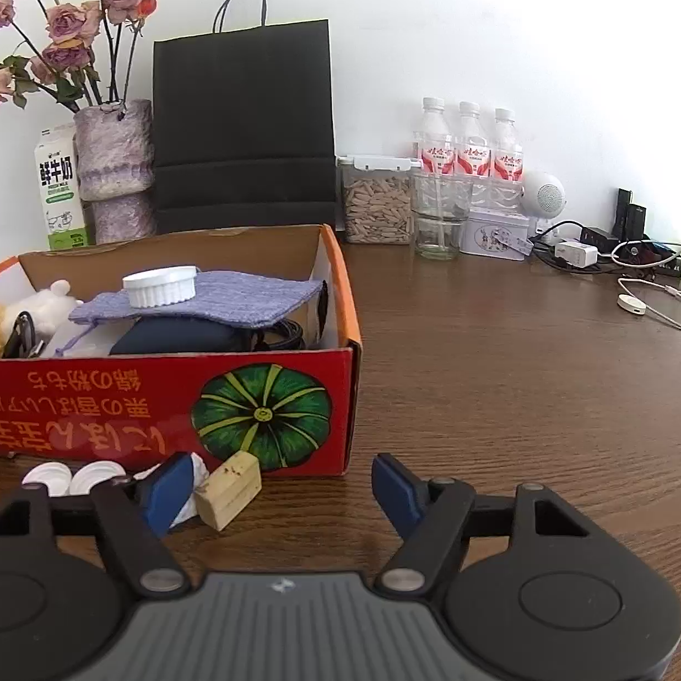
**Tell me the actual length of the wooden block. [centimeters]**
3.6

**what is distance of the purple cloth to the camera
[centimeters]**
21.9

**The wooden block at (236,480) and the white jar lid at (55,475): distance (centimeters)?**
9.9

